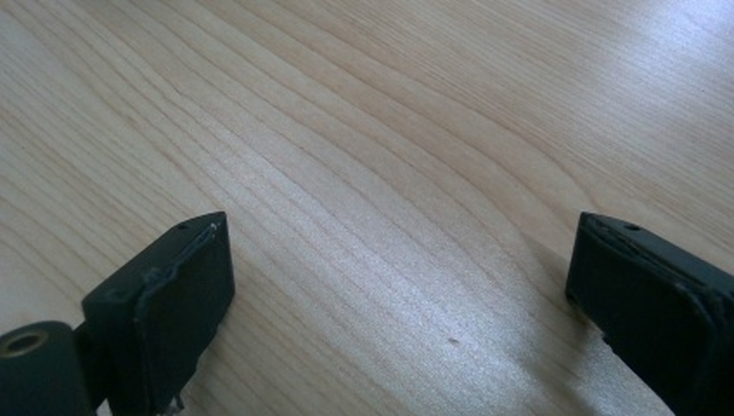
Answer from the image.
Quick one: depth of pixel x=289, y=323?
approx. 0.096 metres
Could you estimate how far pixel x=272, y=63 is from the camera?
approx. 0.138 metres
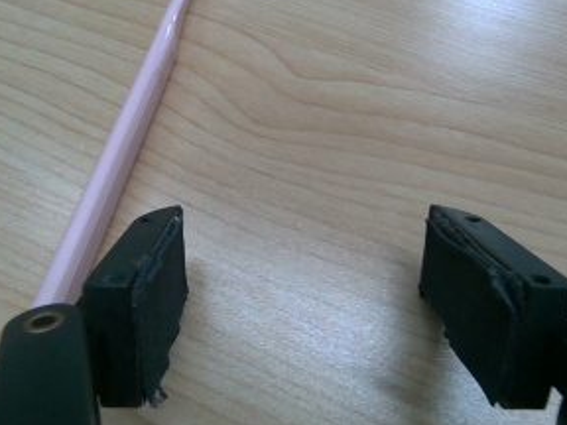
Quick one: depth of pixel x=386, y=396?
approx. 0.097 metres
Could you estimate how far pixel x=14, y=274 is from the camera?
approx. 0.109 metres
